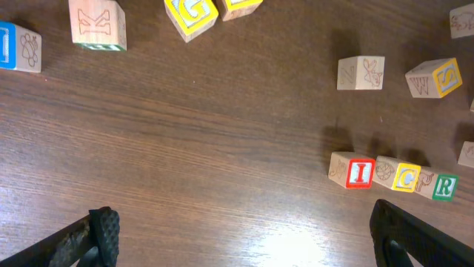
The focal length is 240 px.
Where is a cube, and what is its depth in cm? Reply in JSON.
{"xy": [359, 69], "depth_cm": 21.8}
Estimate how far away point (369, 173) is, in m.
0.239
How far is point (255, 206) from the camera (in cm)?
25.3
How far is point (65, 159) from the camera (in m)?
0.206
